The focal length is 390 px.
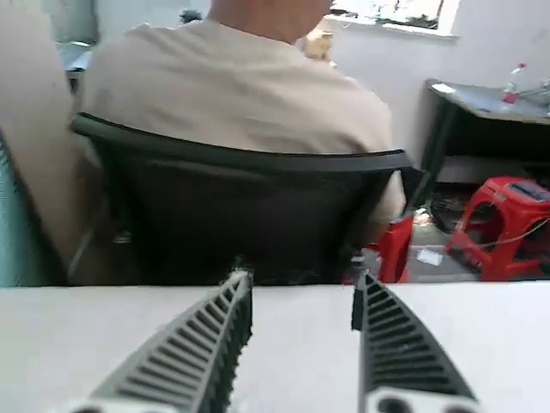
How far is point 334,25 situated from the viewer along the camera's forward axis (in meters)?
2.132

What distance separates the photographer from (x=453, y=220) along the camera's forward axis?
230.1 centimetres

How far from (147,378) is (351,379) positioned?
14.59 inches

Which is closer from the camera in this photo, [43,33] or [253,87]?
[253,87]

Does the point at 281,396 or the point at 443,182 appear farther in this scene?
the point at 443,182

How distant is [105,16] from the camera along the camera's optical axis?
1.787 m

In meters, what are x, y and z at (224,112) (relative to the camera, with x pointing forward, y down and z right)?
(0.531, -0.129, -0.070)

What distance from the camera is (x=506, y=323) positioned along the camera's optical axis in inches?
19.87

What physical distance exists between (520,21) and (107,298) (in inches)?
103.71

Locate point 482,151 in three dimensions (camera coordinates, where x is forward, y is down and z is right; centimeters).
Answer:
(242.2, -34.5, 128.3)

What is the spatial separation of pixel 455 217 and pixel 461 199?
274 mm

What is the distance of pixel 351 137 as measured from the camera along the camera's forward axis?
552 millimetres

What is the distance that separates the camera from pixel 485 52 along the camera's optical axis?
227.1cm

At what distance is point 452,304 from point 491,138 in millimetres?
2230

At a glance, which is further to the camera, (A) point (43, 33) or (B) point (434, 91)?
(B) point (434, 91)

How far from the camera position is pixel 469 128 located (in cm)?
234.0

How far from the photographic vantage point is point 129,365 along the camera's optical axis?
8.3 centimetres

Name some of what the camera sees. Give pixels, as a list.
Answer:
- black chair (248, 216)
